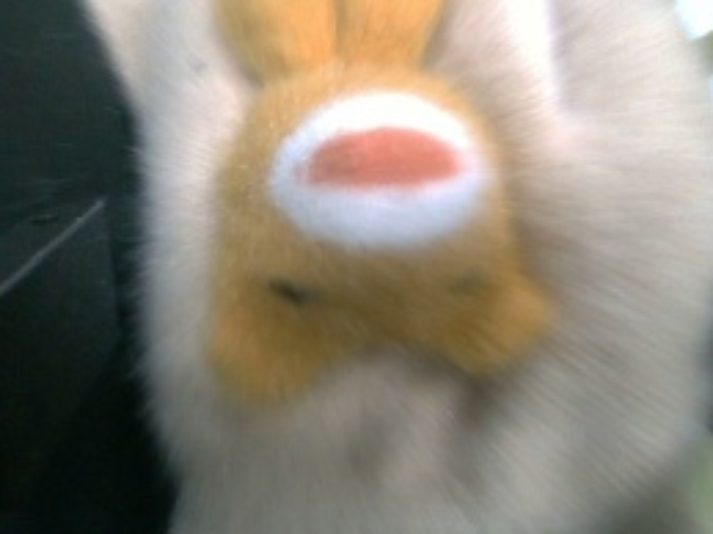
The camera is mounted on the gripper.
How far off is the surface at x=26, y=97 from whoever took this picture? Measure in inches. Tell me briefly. The surface at x=26, y=97 is at a depth of 3.9 inches.
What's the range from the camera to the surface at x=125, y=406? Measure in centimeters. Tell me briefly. The estimated depth of the surface at x=125, y=406 from the camera is 9.0 centimeters.
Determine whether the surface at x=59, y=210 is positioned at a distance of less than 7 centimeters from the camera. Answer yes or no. No.
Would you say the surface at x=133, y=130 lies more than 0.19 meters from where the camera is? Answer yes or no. No.
